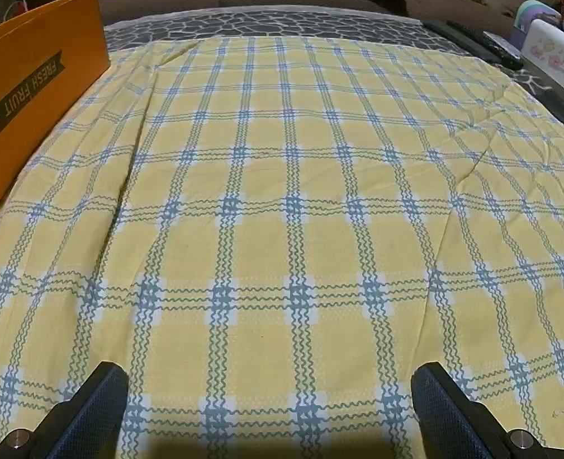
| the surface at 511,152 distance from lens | 8.3 inches |
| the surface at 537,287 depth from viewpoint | 5.1 inches |
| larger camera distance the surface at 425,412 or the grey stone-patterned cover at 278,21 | the grey stone-patterned cover at 278,21 |
